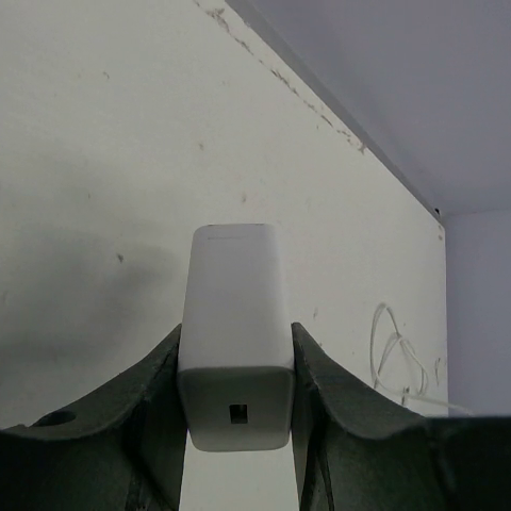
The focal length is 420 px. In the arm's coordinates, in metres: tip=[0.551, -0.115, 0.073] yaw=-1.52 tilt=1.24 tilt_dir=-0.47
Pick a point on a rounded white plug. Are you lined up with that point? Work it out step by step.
Rounded white plug: pixel (235, 298)
Where the gripper would land if lowered straight down: (135, 323)
Gap right in the image ≈ -0.028 m (as if seen from straight overhead; perspective puts the point's pixel right of the landing spot)
Gap up in the image ≈ 0.009 m
Image right, in the arm's axes = (cos(yaw), sin(yaw)) = (cos(-1.52), sin(-1.52)) = (0.051, -0.999)
Image up, in the arm's axes = (-sin(yaw), cos(yaw)) = (0.999, 0.051)
Move = gap right × image right + gap up × image up = -0.028 × (0.051, -0.999) + 0.009 × (0.999, 0.051) = (0.008, 0.028) m
Target = tip + move = (0.551, -0.115) + (0.008, 0.028) = (0.559, -0.087) m
Length of the move = √(0.008² + 0.028²) = 0.029 m
Lined up (within 0.02 m)? 0.029 ≥ 0.02, so no
